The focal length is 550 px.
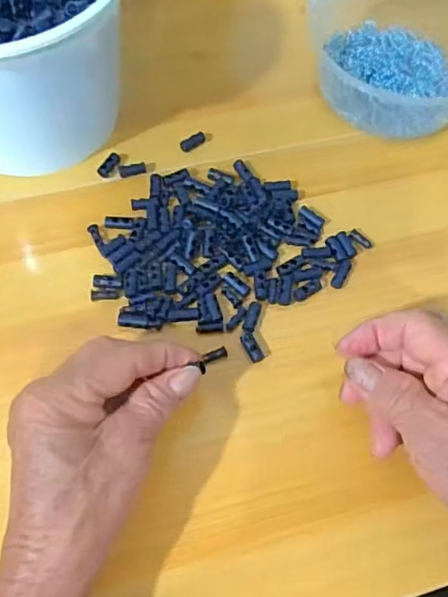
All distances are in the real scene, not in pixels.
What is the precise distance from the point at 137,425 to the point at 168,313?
92mm

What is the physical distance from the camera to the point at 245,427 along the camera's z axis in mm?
304

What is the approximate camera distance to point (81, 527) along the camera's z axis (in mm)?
223

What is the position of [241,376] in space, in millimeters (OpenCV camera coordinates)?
(10, 45, 317)

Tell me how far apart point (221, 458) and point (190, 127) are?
0.23 metres

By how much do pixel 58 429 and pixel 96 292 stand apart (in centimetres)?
11.7

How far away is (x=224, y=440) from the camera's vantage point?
0.30m

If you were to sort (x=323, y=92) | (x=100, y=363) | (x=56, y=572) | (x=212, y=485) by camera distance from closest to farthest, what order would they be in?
(x=56, y=572)
(x=100, y=363)
(x=212, y=485)
(x=323, y=92)

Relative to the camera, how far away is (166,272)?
0.34 m

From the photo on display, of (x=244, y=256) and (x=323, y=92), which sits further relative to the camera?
(x=323, y=92)

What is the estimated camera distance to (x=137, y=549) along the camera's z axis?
0.28 meters

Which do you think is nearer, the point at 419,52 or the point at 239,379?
the point at 239,379

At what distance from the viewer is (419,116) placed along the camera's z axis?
0.39 metres

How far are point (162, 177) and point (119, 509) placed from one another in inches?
8.71

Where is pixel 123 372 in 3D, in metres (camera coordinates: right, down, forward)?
(-0.048, 0.035, 0.262)

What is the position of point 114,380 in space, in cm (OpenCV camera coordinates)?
(-5.1, 3.9, 25.9)

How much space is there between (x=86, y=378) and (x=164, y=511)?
0.09 meters

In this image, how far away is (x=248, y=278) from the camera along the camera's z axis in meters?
0.34

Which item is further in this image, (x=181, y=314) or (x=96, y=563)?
(x=181, y=314)

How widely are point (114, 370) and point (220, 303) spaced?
0.10 meters

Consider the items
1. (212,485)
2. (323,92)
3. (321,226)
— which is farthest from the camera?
(323,92)

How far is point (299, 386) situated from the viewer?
315mm

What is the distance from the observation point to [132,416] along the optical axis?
0.840 feet
